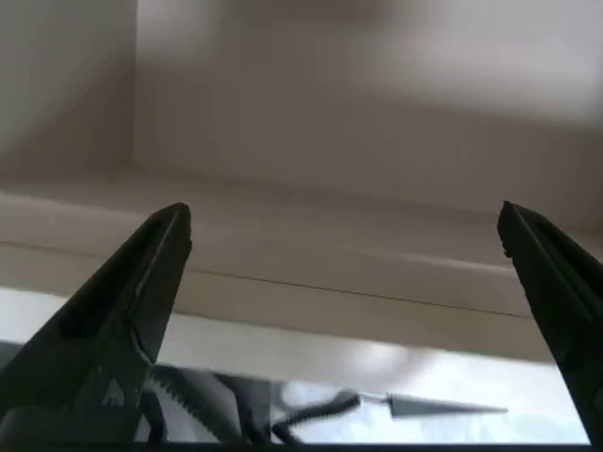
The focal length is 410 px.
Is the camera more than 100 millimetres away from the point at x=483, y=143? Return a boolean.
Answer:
true
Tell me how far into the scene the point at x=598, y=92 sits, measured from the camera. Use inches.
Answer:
Estimated at 10.3 inches.
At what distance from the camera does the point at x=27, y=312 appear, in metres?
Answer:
It's roughly 0.127 metres from the lens.
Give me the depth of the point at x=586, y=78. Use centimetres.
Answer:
Roughly 26.2 centimetres from the viewpoint.
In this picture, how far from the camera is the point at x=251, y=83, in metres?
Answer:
Approximately 0.279 metres.
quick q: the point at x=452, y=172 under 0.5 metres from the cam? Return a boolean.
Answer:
true
